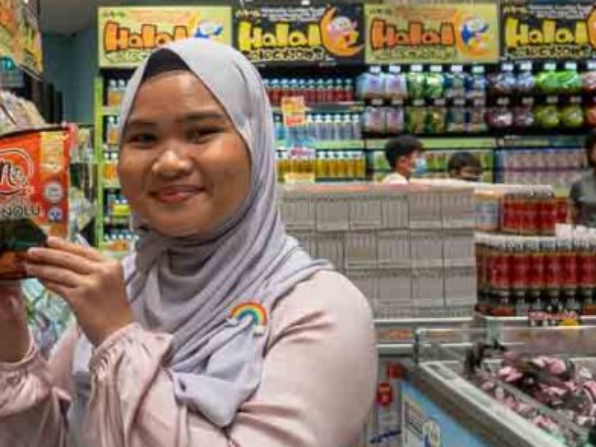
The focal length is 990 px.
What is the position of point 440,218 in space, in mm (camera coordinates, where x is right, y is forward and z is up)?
(638, 4670, 21)

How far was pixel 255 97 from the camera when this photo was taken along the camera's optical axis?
1.39 metres

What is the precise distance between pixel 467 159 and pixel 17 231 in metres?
7.28

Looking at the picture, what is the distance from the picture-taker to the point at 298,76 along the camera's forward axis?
9507 millimetres

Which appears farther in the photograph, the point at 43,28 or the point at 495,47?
the point at 43,28

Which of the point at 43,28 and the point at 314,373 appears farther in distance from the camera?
the point at 43,28

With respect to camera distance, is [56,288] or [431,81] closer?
[56,288]

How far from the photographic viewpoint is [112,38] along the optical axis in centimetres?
910

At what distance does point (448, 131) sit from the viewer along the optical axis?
31.5 ft

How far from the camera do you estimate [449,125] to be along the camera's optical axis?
31.5ft

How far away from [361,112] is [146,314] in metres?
8.12

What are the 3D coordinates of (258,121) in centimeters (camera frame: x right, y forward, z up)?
(-6, 140, 14)

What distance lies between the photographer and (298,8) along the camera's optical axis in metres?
9.36

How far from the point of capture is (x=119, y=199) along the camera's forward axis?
30.3 ft

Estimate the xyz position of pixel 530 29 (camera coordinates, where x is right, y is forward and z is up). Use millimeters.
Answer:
(2082, 9416, 1775)

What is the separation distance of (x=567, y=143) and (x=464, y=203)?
5.49m

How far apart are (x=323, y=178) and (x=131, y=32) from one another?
7.48 ft

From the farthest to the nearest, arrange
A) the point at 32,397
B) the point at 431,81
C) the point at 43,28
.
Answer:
the point at 43,28
the point at 431,81
the point at 32,397

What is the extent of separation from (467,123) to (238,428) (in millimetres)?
8699

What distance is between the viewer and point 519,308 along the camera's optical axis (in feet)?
15.8

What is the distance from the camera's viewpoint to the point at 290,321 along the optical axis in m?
1.28

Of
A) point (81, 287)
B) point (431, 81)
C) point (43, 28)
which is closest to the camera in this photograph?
point (81, 287)

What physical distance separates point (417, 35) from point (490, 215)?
395cm
